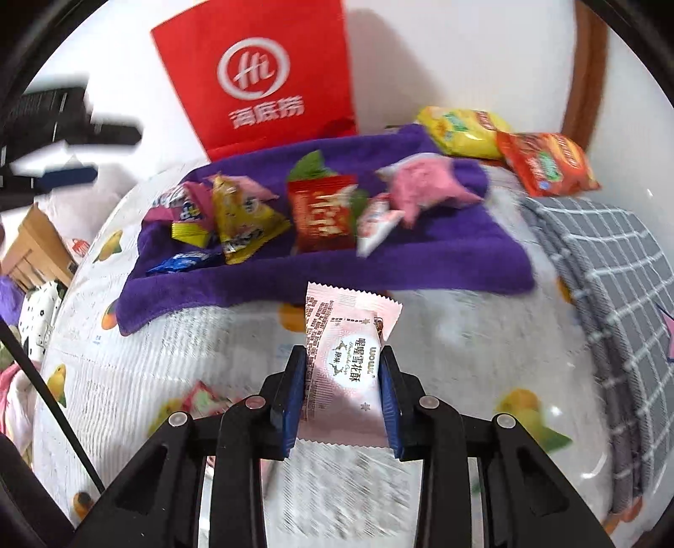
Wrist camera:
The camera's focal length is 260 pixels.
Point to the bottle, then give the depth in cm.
This photo doesn't show any bottle.
Give me the direct distance from the spot at pixel (177, 311) to the bedspread at (127, 380). Answer in cm.
8.8 cm
Give the depth of the purple towel at (379, 261) relative to the camera. Answer in cm.
17.4 cm
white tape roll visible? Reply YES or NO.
NO
Tell me the distance from the viewpoint to the spot at pixel (410, 402). Answer in cm.
7.5 cm
